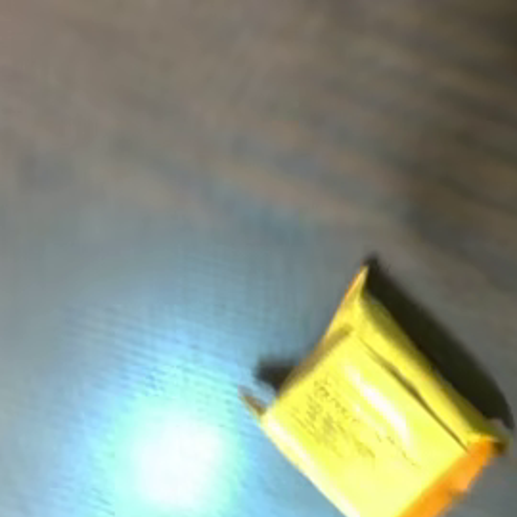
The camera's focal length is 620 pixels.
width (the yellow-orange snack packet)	6.3cm
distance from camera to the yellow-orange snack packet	18.9cm
